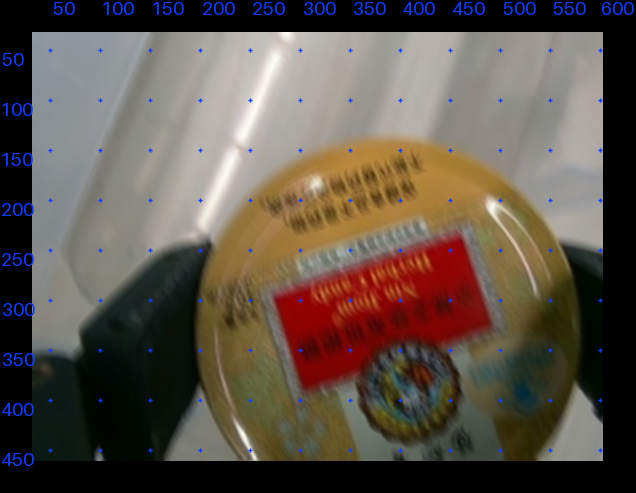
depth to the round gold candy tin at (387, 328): 8 centimeters
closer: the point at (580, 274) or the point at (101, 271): The point at (580, 274)
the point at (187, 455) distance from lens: 20 centimeters
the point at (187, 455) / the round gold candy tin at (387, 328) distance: 16 centimeters
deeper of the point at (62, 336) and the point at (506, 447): The point at (62, 336)
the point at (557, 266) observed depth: 8 centimeters
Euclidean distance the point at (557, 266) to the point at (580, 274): 1 centimeter
